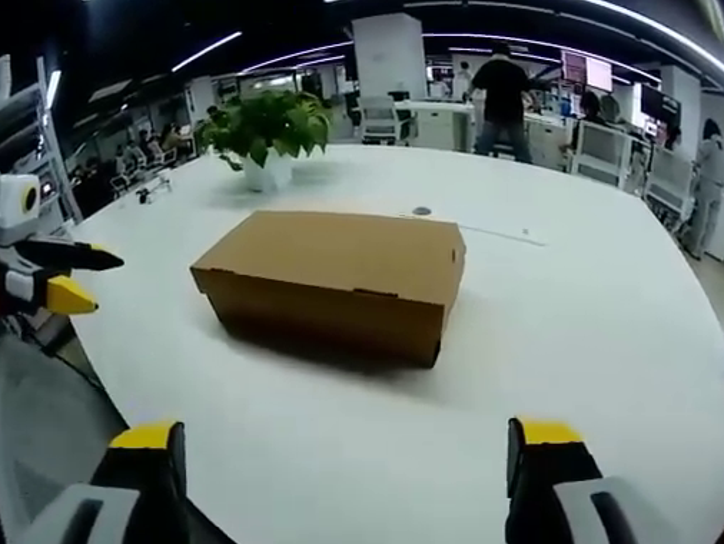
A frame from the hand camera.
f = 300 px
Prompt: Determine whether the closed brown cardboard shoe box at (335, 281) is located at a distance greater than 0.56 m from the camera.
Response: no

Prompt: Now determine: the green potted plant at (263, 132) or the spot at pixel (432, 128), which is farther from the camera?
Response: The spot at pixel (432, 128).

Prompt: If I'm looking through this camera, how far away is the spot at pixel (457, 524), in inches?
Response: I'd say 6.5 in.

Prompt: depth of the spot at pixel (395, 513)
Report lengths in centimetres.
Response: 18.0 cm or so.

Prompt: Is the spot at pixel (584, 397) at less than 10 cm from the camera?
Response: no

